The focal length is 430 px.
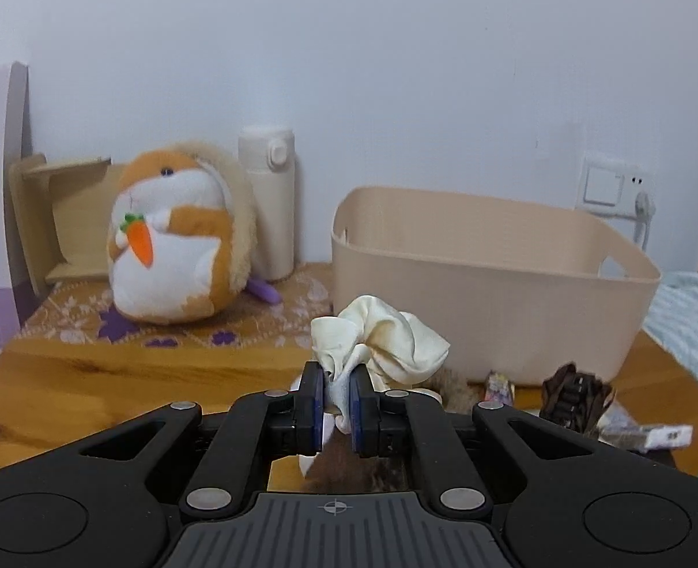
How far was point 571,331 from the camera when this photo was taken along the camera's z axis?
0.317 m

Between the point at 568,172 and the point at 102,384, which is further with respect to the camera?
the point at 568,172

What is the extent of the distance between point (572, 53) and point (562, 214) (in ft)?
0.818

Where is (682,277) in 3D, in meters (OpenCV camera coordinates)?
(0.522, -0.005, 0.527)

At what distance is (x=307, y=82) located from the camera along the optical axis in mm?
481

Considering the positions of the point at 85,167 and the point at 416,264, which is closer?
the point at 416,264

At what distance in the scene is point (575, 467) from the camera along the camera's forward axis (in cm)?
6.5

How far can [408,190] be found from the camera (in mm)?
481

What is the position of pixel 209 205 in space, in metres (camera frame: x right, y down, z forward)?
(-0.131, -0.073, 0.388)

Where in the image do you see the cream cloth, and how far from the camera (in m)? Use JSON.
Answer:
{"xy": [383, 345], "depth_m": 0.164}

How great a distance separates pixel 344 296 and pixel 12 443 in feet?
0.982

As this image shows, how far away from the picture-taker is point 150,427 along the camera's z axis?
0.275ft

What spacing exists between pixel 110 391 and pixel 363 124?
41.3 centimetres

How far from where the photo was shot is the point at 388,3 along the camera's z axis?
44.5 centimetres

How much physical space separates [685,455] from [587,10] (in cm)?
57.5

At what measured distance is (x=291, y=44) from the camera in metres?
0.457

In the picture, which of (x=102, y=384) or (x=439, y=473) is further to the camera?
(x=102, y=384)

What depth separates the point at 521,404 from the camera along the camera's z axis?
34.1 centimetres
